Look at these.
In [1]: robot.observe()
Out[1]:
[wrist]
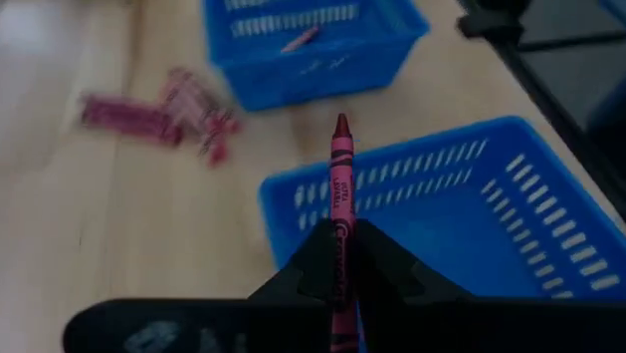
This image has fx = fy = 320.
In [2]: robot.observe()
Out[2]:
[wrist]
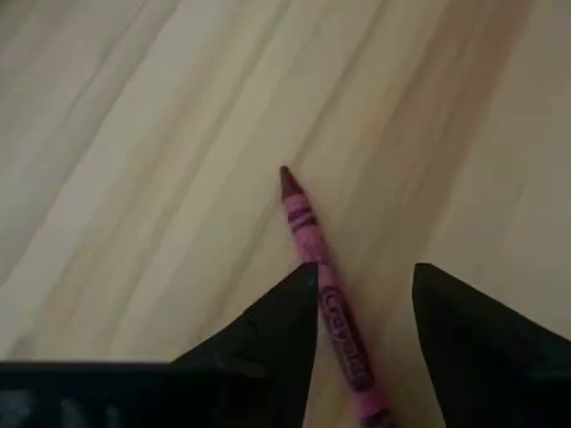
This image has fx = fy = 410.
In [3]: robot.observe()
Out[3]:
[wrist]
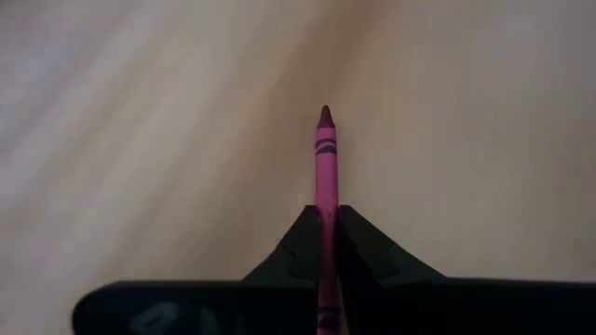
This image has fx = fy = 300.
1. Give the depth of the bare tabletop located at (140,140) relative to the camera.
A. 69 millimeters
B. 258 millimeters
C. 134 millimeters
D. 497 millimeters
C
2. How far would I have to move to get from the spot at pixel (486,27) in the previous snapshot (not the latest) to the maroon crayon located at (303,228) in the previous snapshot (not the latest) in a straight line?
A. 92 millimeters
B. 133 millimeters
A
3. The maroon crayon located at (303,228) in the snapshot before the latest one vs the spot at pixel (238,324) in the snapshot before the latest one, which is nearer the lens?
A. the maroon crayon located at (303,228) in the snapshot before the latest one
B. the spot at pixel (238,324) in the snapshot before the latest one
B
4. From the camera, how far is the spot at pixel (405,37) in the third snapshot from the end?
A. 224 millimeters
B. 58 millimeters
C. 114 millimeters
A
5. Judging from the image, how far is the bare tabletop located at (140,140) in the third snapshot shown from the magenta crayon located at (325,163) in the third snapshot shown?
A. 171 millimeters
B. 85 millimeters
B
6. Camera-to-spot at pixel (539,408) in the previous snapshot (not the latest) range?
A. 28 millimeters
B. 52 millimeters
B
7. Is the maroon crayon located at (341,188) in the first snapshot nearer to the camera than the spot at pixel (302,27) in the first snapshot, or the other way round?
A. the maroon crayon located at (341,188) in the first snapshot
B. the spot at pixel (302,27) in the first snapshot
A
